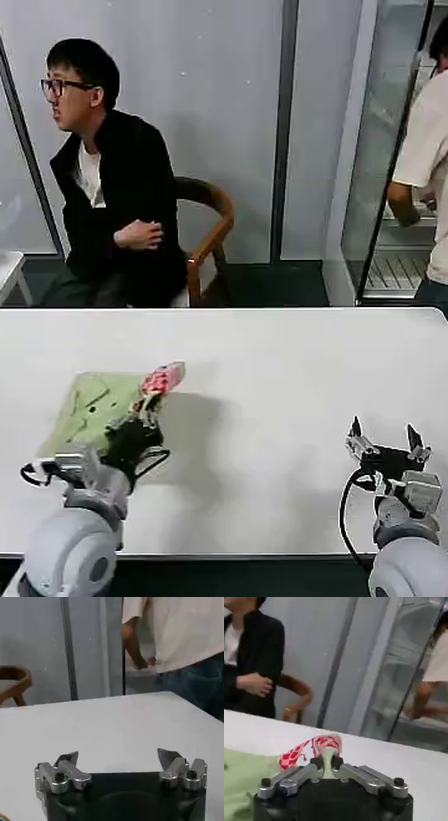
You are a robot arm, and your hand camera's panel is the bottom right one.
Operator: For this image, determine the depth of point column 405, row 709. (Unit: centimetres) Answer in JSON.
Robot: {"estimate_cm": 127.6}
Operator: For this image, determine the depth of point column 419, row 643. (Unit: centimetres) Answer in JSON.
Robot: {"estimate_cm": 122.9}
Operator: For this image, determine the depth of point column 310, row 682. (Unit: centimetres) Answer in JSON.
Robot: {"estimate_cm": 184.4}
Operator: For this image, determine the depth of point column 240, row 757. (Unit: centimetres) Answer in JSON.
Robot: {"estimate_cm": 35.4}
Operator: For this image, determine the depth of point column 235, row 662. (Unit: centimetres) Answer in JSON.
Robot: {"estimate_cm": 98.7}
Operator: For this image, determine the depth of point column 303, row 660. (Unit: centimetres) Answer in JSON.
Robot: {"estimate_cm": 176.8}
